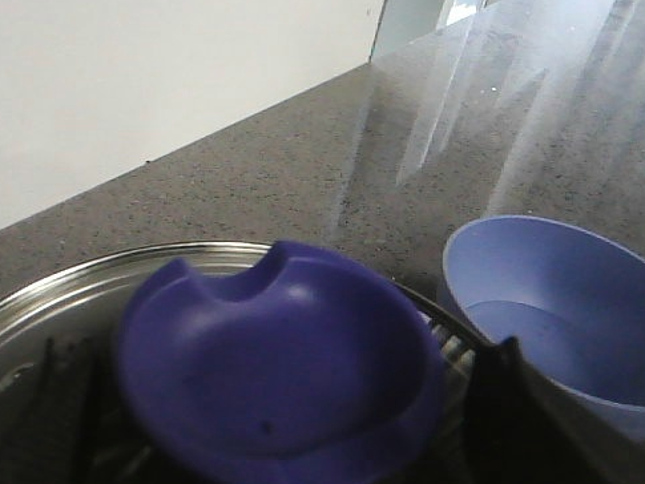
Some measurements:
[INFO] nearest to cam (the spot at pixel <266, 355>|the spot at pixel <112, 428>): the spot at pixel <266, 355>
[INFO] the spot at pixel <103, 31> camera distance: 405 millimetres
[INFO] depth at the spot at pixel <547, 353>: 411 millimetres
